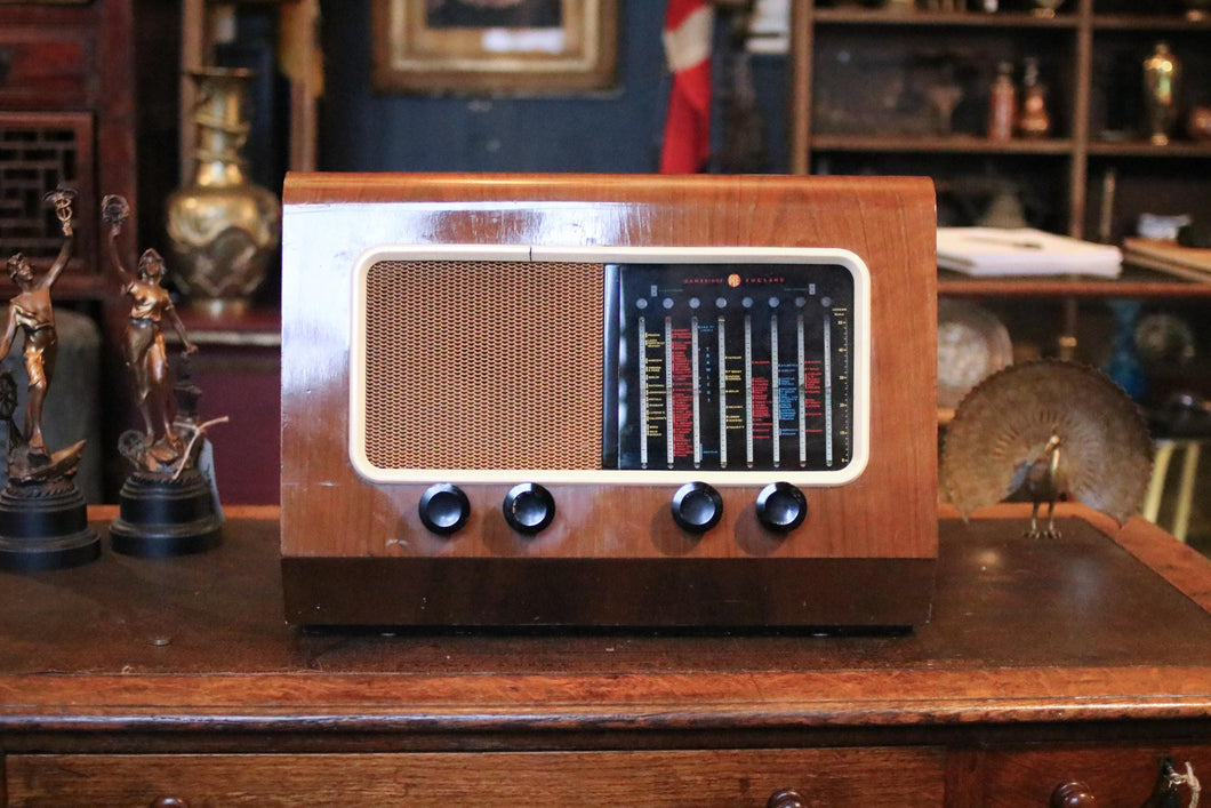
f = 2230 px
Looking at the picture, what's the actual width of the gold mesh speaker cloth, in meters? Round it. Tell me briefly.
I'd say 0.2 m.

Longest side of the dark wood base of radio at (x=611, y=591) — how long, in meters? Round it. Tell me briefly.
Somewhere around 0.5 m.

Need the vintage wooden radio at (x=610, y=402)'s length. In meters, please. Round it. Tell me briefly.
Roughly 0.5 m at its longest.

